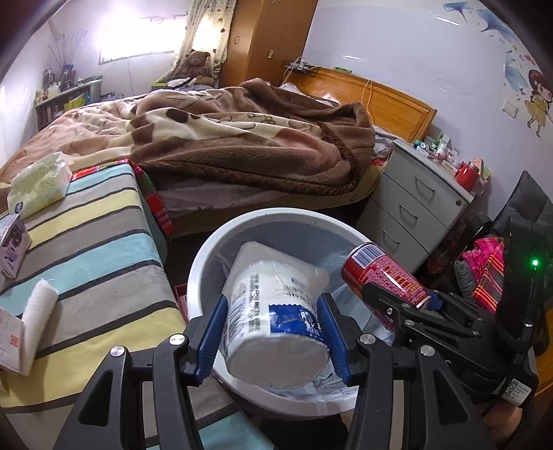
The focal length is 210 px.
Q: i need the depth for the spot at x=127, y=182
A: About 0.264 m.
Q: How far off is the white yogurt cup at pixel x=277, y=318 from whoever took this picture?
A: About 0.085 m.
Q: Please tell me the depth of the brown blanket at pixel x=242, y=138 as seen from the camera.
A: About 0.592 m.
